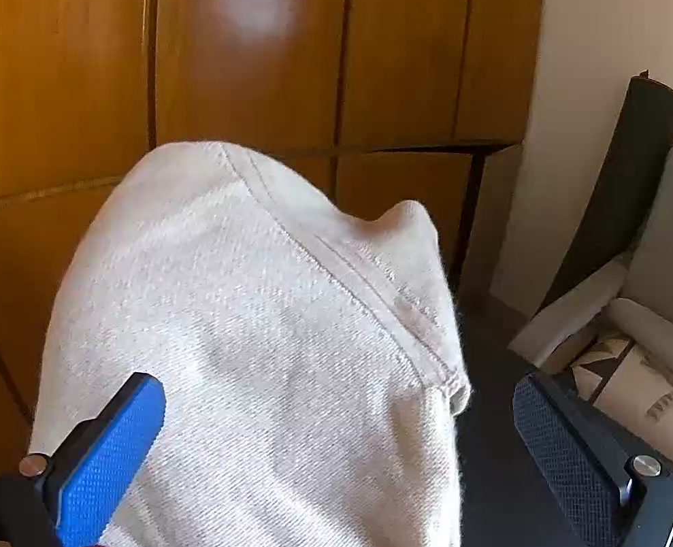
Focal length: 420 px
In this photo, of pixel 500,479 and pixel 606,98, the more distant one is pixel 606,98.
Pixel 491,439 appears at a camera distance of 415 mm.
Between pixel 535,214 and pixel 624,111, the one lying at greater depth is pixel 535,214.
